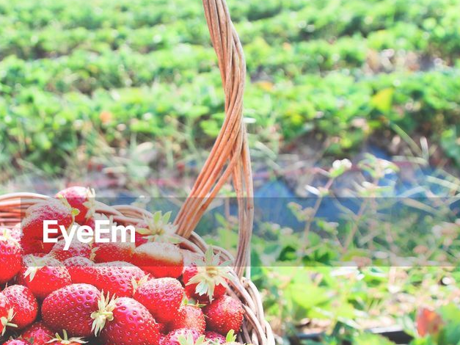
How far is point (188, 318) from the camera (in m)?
0.472
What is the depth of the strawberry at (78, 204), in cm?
55.2
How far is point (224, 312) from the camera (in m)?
0.493
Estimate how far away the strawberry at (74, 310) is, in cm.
45.3
